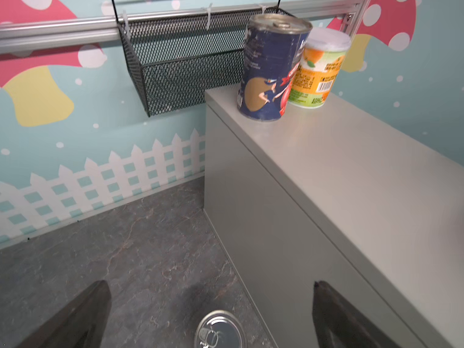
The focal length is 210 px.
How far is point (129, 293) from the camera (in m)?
0.463
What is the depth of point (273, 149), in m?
0.259
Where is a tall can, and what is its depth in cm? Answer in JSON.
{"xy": [277, 33], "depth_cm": 22.7}
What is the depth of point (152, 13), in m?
0.396
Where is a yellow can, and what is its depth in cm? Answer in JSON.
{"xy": [328, 43], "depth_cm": 27.2}
